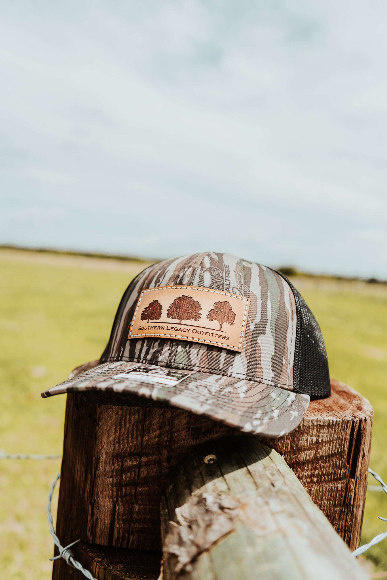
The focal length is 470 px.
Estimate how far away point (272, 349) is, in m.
0.396
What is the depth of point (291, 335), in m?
0.412
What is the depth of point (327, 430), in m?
0.365
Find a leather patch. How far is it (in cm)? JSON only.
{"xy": [191, 316], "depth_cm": 39.9}
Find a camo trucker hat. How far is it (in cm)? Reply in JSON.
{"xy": [213, 345], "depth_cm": 38.7}
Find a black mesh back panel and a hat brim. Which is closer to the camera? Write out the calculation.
Black mesh back panel: at (309, 353), depth ≈ 42.5 cm
Hat brim: at (197, 395), depth ≈ 32.5 cm
Comparison: 32.5 < 42.5
Closer: hat brim
